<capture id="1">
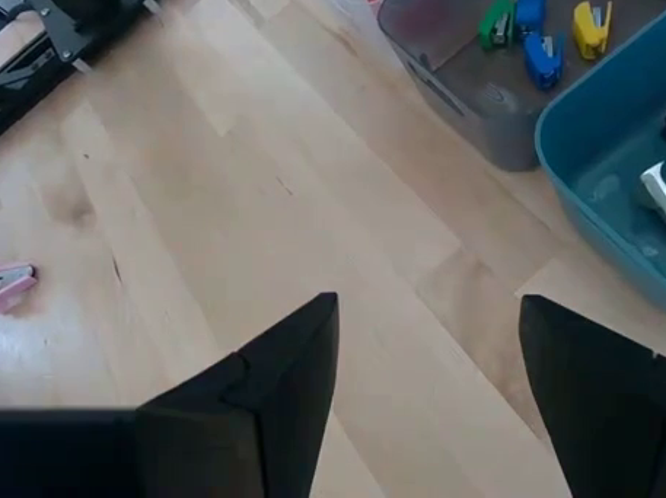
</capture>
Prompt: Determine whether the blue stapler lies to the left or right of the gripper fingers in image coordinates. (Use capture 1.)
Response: right

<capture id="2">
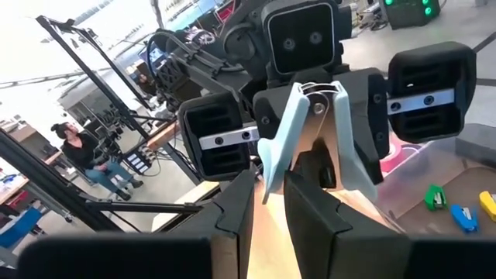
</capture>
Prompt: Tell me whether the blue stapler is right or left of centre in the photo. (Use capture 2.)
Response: right

